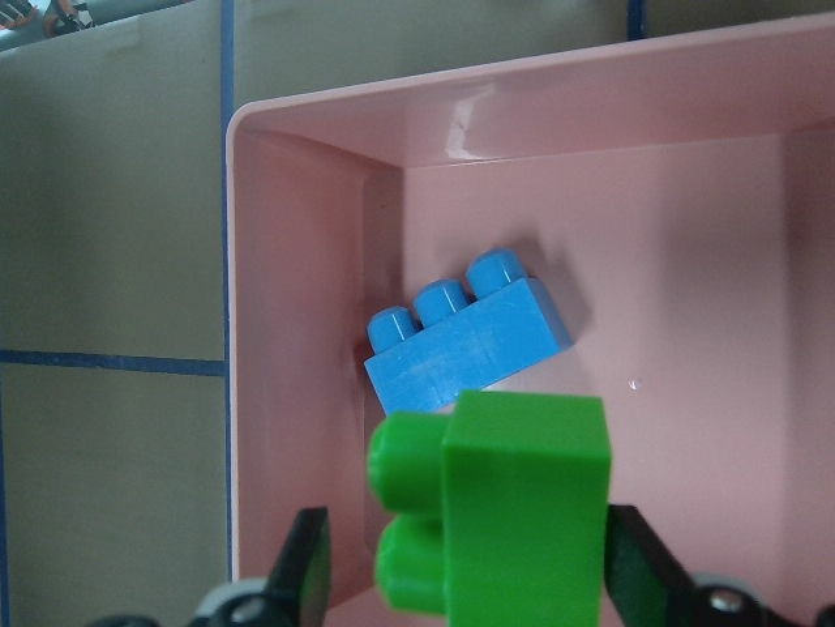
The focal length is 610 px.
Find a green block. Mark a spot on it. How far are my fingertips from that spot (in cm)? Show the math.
Where the fingertips would meet: pixel (464, 532), depth ~ 16.0 cm
Green block: pixel (493, 541), depth ~ 13.6 cm
Ahead = object depth - fingertip depth = 13.6 - 16.0 = -2.4 cm
Right of the fingertips ~ 0.5 cm
Down from the fingertips ~ -0.6 cm
Distance = sqrt(ahead**2 + right**2 + down**2) = sqrt((-2.4)**2 + 0.5**2 + (-0.6)**2) = 2.5 cm
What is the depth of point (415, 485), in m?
0.137
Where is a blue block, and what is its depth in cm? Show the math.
Pixel: (471, 345)
Edges: (369, 375), (546, 291)
Span in the image = sqrt((546 - 369)**2 + (375 - 291)**2) = 196 px
Real span ~ 9.7 cm
Depth = focal length * real span / span in the image = 610 * 9.7 / 196 = 30.2 cm
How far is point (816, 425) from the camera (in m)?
0.261
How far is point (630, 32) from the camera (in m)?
0.287
